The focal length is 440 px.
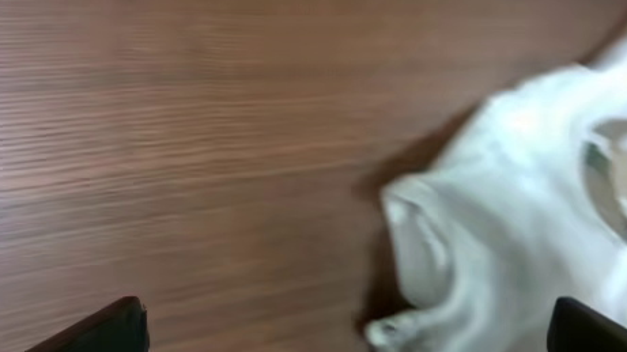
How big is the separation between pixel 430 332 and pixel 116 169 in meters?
0.200

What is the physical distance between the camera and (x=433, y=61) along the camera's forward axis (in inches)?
10.65

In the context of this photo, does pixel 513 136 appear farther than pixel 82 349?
Yes

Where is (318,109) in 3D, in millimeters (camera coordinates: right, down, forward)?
(4, -38, 252)

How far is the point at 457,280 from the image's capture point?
0.896ft

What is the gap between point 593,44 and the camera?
0.304 metres

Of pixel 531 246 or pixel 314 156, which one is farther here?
pixel 531 246

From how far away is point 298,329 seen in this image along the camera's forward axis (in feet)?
0.814

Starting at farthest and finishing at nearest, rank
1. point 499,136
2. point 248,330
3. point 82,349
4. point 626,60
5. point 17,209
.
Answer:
point 626,60 > point 499,136 > point 248,330 > point 17,209 > point 82,349

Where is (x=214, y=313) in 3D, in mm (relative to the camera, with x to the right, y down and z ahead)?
(-51, 72, 237)

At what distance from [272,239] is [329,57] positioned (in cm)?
10.8

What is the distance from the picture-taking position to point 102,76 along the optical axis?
226mm

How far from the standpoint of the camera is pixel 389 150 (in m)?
0.262

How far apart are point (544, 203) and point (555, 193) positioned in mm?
12

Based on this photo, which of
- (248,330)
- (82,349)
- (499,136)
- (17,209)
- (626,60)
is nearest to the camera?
(82,349)

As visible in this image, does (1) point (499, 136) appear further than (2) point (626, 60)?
No

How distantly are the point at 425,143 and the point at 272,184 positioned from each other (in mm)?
97

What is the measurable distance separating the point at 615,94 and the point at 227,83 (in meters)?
0.280

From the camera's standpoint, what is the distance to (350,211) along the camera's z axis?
25.6 centimetres

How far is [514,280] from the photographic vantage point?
0.932ft

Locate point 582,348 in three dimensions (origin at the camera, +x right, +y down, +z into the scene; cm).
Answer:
(5.0, 3.2, 7.9)

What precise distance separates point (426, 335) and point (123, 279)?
17.4 centimetres

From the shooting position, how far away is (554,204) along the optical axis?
0.959 feet
